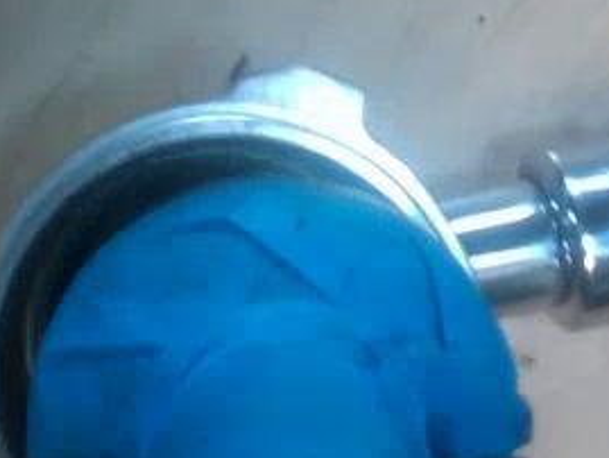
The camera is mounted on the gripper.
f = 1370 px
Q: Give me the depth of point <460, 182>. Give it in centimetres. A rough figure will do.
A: 20 centimetres
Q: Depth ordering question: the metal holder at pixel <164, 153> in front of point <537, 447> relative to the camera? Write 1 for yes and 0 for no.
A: 1
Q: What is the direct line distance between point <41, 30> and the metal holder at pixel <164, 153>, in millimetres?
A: 49 millimetres
